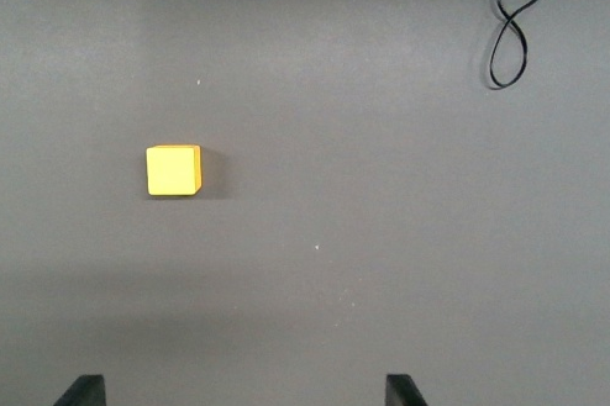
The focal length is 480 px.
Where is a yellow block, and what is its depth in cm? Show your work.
Position in the image: (172, 164)
Endpoints: (147, 170), (200, 170)
Size in pixels = 200 - 147 = 53 px
Actual size ~ 5.7 cm
Distance from the camera = focal length * actual size / size in pixels = 480 * 5.7 / 53 = 51.6 cm
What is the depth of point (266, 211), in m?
0.565
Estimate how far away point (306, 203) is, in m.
0.562
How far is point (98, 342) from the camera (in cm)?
59.7
